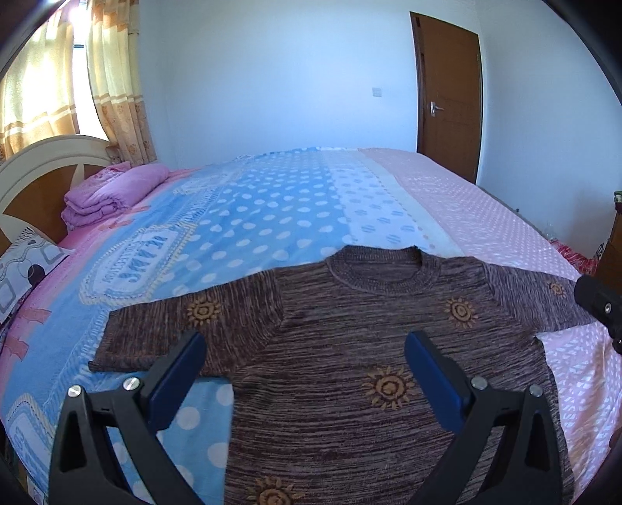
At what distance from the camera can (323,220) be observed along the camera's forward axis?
51.8cm

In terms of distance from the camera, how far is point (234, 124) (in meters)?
1.877

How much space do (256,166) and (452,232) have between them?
0.898 metres

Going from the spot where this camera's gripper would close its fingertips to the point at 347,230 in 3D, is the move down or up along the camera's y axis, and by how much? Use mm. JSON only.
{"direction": "up", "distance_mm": 106}

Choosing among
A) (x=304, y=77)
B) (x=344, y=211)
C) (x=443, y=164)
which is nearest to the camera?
(x=344, y=211)

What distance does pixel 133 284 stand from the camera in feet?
1.282

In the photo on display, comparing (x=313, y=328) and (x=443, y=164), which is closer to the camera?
(x=313, y=328)

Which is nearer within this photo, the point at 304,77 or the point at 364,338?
the point at 364,338

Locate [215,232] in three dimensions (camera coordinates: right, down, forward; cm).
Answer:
(-21.0, -7.8, 53.2)

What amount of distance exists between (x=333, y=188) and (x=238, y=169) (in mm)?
562

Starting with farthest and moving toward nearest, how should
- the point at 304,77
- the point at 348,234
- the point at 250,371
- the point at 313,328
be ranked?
the point at 304,77 > the point at 348,234 > the point at 313,328 > the point at 250,371

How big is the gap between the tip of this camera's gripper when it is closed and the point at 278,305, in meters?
0.200

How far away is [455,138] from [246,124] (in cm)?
212.1

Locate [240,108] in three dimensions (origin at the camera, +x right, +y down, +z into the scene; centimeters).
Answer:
(-59.6, -145.3, 179.8)

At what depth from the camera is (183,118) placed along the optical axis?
1780mm

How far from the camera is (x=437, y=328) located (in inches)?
10.42

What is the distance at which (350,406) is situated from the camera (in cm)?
20.3

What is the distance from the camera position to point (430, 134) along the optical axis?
6.142ft

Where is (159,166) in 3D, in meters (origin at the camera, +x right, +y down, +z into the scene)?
(-0.846, -0.579, 1.117)

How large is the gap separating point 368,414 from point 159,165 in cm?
151.3

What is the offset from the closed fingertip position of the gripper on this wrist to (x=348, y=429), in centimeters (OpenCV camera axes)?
(4.1, 11.9, 5.2)

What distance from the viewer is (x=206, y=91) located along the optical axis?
1.652 m

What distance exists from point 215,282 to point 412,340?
14.02 inches

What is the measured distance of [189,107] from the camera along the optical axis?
1.726 meters

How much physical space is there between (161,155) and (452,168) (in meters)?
2.924

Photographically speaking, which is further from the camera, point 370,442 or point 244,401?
point 244,401

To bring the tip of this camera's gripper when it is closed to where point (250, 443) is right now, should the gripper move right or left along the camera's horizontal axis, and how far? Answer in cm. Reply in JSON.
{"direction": "left", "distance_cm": 5.1}
